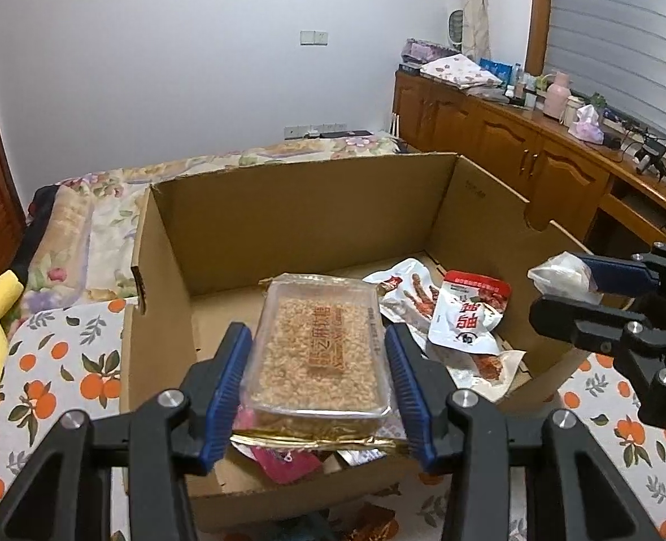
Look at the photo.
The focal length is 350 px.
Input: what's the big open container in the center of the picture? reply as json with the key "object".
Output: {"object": "cardboard box"}
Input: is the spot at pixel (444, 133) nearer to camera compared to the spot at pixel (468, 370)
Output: No.
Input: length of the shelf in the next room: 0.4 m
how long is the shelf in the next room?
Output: the shelf in the next room is 0.4 m long.
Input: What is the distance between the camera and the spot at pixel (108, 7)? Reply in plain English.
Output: From the viewpoint of this photo, the spot at pixel (108, 7) is 43.3 inches away.
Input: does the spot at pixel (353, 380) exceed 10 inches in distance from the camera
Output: No.
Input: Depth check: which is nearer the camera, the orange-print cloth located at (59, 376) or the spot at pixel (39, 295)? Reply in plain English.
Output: Of the orange-print cloth located at (59, 376) and the spot at pixel (39, 295), nearest the camera position is the orange-print cloth located at (59, 376).
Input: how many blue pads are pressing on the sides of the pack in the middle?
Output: there are two blue pads, one on each side.
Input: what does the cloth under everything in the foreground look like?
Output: it's a white cloth printed with oranges and leaves.
